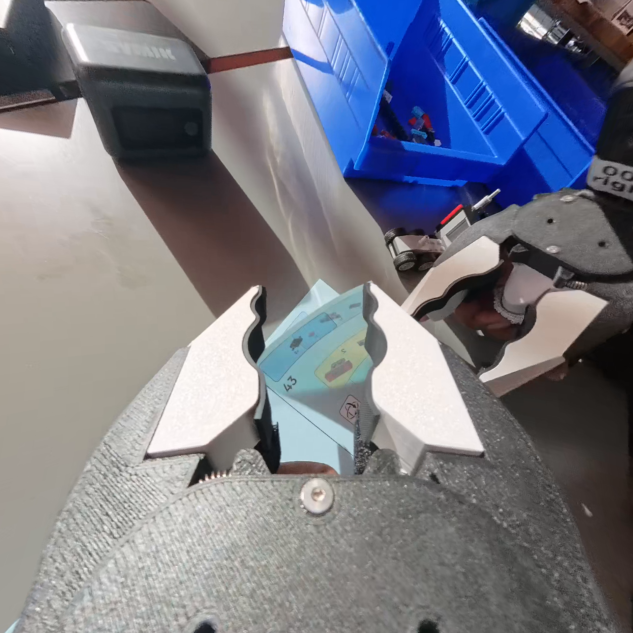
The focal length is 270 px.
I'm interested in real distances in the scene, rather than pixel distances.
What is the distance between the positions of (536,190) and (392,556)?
437mm

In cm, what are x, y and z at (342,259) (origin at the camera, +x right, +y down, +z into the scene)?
(2.3, -5.1, 23.9)

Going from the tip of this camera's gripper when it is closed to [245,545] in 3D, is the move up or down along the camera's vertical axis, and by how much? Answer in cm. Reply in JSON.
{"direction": "down", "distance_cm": 5.4}

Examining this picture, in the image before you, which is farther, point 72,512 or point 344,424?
point 344,424

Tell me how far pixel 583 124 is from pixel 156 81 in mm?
605

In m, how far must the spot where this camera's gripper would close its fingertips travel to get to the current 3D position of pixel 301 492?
0.113

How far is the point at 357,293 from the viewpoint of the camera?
19.0 cm

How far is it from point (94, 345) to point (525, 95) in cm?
45.8

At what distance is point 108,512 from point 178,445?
0.61 inches

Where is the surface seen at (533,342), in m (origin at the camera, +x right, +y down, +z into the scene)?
(0.123, 0.014, 0.150)

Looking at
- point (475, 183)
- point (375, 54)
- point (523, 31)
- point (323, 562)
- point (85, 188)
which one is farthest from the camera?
point (523, 31)

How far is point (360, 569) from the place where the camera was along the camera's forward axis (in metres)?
0.042

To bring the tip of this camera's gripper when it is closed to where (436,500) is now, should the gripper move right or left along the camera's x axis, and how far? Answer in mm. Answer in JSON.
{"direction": "right", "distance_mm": 22}

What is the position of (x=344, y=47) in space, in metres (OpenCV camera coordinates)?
(0.025, -0.242, 0.240)

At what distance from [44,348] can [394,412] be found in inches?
7.07

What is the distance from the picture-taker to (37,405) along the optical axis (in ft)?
0.431

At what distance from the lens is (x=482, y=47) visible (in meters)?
0.319

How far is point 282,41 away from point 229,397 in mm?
479

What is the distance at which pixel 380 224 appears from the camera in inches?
10.89

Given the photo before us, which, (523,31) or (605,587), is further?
(523,31)

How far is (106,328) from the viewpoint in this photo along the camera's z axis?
0.507 ft

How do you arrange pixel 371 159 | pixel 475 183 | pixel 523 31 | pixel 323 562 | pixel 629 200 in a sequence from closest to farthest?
1. pixel 323 562
2. pixel 629 200
3. pixel 371 159
4. pixel 475 183
5. pixel 523 31

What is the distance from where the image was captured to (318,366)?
0.623ft

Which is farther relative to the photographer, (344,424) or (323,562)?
(344,424)

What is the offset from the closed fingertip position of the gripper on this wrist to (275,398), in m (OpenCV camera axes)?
(-0.027, 0.069, 0.019)

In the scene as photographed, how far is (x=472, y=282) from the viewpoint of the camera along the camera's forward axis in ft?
0.609

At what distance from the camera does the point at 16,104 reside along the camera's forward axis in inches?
7.44
